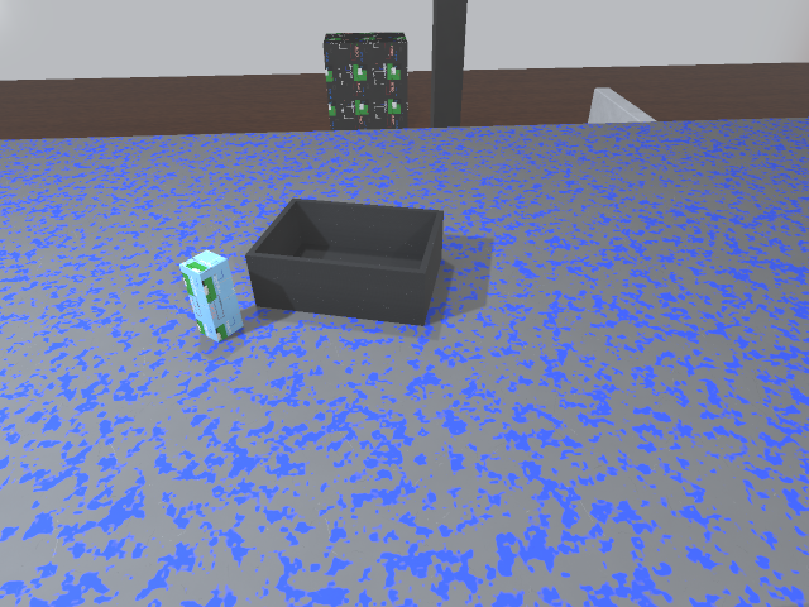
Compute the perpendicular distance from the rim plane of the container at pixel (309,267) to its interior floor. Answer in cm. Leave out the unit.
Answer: 5.7
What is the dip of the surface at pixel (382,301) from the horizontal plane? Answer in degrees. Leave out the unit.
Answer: 90
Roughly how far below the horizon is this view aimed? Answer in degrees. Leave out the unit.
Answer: 37
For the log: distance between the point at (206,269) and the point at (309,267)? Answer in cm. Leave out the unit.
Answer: 9.4
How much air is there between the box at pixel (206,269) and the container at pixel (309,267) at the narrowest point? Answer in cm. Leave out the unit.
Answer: 3.0
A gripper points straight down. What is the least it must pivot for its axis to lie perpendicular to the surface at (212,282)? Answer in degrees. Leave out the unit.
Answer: 90
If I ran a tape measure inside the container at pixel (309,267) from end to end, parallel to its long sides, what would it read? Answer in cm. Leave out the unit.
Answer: 16.7
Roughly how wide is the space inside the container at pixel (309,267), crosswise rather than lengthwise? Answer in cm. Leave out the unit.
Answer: 11.8
